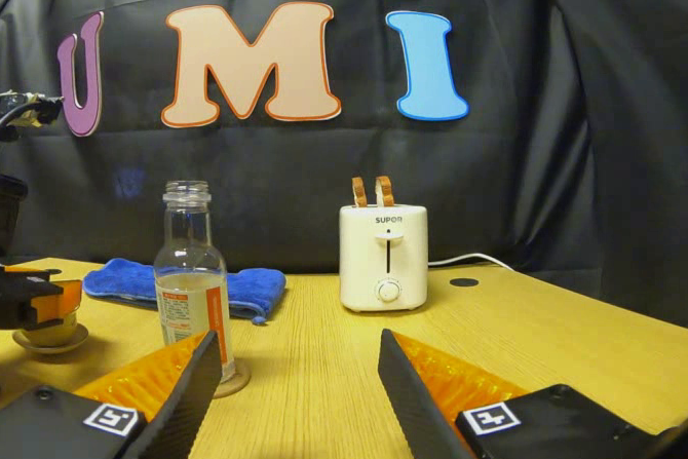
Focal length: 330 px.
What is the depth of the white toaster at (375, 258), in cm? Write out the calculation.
Actual size ≈ 13.3 cm
Edge pixels: (339, 258), (427, 258)
Size in the image = 427 - 339 = 88 px
Depth = focal length × actual size / size in the image = 330 × 13.3 / 88 = 49.9 cm
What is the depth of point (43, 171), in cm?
70.6
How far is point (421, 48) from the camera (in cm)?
66.8
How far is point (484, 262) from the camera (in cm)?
69.5
